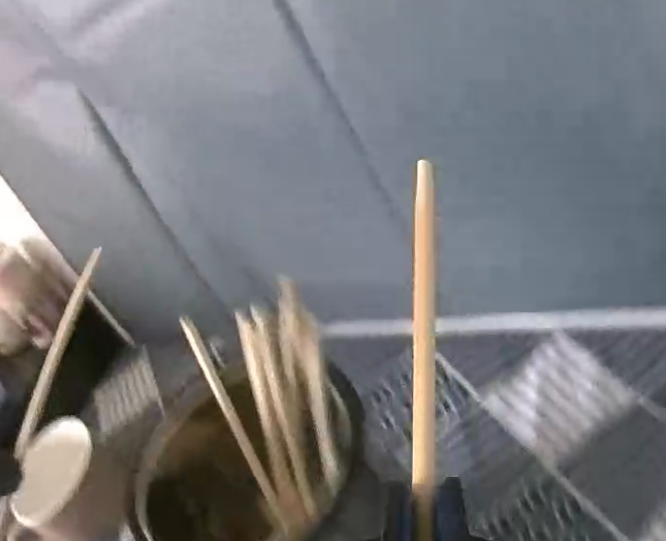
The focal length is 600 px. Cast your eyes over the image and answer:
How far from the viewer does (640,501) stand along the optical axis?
28.3cm

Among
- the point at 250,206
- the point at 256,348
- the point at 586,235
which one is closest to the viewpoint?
the point at 256,348

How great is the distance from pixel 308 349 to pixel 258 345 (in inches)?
0.84

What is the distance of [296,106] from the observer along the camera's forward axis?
0.36 m

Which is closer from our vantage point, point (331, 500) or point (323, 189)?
point (331, 500)

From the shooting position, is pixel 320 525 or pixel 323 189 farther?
pixel 323 189

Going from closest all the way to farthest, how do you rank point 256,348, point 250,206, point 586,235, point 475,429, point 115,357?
point 256,348, point 586,235, point 475,429, point 250,206, point 115,357

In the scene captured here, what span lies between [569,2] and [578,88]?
0.159ft

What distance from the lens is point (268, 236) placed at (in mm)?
450

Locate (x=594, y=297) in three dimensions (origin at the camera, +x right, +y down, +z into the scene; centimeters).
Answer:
(17.7, 1.5, 37.8)

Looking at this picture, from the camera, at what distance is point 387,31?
300mm

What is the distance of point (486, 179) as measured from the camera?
1.131ft

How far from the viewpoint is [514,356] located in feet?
1.32

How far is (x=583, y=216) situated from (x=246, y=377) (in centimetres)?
21.8

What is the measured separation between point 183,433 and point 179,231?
0.845 ft

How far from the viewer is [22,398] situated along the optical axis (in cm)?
54.2

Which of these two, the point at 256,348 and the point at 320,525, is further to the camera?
the point at 256,348

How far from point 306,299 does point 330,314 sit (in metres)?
0.02

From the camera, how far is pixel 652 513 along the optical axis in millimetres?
273

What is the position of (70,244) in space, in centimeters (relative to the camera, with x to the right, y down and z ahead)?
(-26.8, -3.3, 56.6)

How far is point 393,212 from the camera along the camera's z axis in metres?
0.39

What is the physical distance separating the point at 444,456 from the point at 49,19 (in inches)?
16.27

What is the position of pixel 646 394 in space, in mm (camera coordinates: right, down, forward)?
(196, 74, 332)
